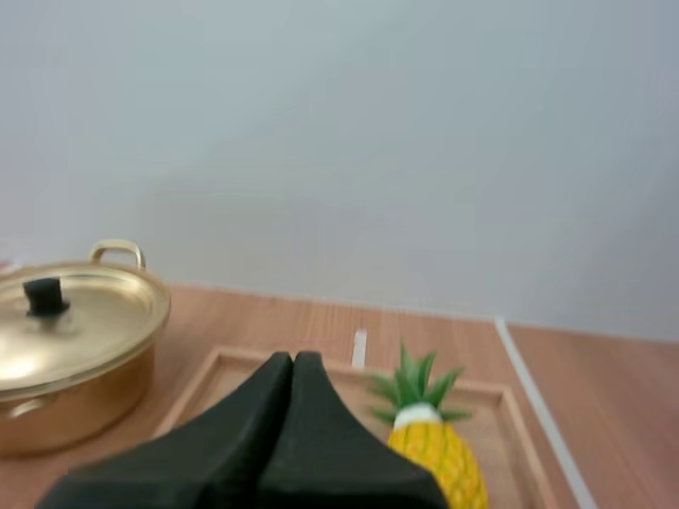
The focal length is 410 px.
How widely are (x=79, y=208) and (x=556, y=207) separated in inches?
23.33

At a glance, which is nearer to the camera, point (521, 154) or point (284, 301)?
point (521, 154)

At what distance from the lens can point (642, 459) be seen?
14.80 inches

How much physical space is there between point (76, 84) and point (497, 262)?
0.531 metres

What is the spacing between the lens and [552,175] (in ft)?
1.487

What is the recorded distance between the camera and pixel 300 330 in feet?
1.649

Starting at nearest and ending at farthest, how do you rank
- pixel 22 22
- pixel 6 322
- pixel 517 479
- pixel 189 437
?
pixel 189 437 < pixel 6 322 < pixel 517 479 < pixel 22 22

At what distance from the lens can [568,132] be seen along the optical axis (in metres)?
0.432

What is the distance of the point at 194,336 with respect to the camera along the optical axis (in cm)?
47.8

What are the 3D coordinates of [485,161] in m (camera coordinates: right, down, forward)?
(0.158, -0.107, 0.451)

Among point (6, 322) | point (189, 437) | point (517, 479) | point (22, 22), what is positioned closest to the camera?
point (189, 437)

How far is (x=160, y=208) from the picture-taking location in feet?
1.697

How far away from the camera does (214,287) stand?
0.572 m

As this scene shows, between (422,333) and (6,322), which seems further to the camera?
(422,333)

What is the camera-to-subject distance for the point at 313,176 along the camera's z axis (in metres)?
0.474

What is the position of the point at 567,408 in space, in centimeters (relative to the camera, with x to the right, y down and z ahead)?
(23.2, 15.5, 42.1)

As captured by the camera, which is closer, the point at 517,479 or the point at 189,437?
the point at 189,437

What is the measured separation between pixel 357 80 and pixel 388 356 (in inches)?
11.97

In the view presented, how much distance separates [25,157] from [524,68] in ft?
1.908

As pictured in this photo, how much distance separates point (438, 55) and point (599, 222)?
0.268 metres

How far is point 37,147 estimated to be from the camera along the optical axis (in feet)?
1.611

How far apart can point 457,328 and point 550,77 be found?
0.997ft

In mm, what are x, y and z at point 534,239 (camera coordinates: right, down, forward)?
(231, -24, 492)
